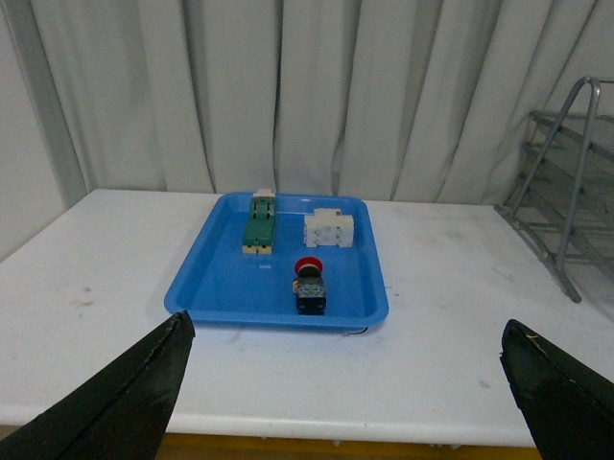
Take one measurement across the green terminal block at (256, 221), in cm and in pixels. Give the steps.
Physical span ≈ 4.3 cm
Edge pixels: (247, 220), (274, 223)
Apparent span = √((274 − 247)² + (223 − 220)²) = 27 px
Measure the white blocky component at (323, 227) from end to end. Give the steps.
Physical span ≈ 7.5 cm
Edge pixels: (304, 227), (353, 227)
Apparent span = 353 − 304 = 49 px
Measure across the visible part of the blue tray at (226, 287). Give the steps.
Physical span ≈ 26.2 cm
Edge pixels: (187, 255), (379, 266)
Apparent span = √((379 − 187)² + (266 − 255)²) = 192 px
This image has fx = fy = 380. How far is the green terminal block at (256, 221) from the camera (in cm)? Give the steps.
Distance = focal length × physical span ÷ apparent span = 380 × 4.3 ÷ 27 = 60.5 cm
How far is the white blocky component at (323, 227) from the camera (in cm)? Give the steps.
Distance = focal length × physical span ÷ apparent span = 380 × 7.5 ÷ 49 = 58.2 cm
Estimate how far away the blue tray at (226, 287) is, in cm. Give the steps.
Distance = focal length × physical span ÷ apparent span = 380 × 26.2 ÷ 192 = 51.9 cm
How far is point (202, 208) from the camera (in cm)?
70.3
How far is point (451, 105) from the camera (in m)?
0.64
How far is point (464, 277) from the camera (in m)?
0.56
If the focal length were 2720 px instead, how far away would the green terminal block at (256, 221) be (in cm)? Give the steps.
Distance = focal length × physical span ÷ apparent span = 2720 × 4.3 ÷ 27 = 433.2 cm
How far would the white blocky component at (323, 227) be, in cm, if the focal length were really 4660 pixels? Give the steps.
Distance = focal length × physical span ÷ apparent span = 4660 × 7.5 ÷ 49 = 713.3 cm
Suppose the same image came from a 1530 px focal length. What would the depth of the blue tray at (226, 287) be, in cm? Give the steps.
Distance = focal length × physical span ÷ apparent span = 1530 × 26.2 ÷ 192 = 208.8 cm
